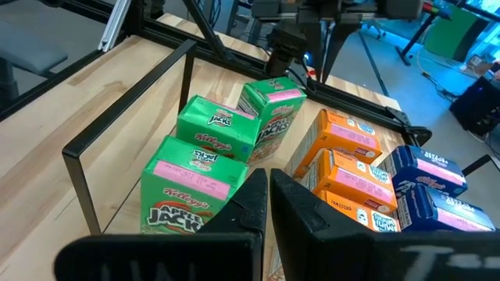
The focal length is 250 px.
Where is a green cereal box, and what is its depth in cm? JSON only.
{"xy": [191, 179], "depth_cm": 18.4}
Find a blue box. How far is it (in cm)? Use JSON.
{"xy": [414, 165], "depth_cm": 27.8}
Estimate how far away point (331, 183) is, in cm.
22.8
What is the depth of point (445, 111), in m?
3.202
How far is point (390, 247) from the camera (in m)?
0.034
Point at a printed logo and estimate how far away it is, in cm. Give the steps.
Position in the image: (221, 118)
Edges: (211, 116), (231, 118)
Size in pixels = √((231 − 211)² + (118 − 116)²) = 20 px
Actual size ≈ 1.9 cm
Distance = focal length × actual size ÷ size in pixels = 250 × 1.9 ÷ 20 = 23.8 cm
